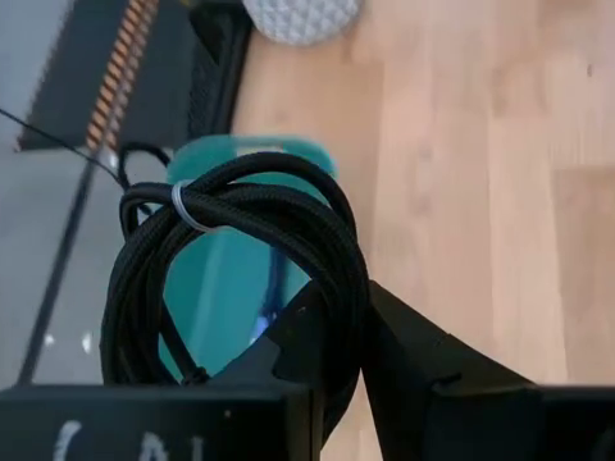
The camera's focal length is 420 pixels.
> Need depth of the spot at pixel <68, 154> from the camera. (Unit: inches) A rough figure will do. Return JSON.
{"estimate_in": 72}
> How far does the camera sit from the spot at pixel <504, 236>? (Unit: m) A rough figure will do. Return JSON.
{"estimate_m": 0.32}
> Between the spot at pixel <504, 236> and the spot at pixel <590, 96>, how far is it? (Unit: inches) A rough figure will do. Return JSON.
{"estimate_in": 6}
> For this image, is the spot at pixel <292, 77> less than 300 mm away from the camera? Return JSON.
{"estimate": false}
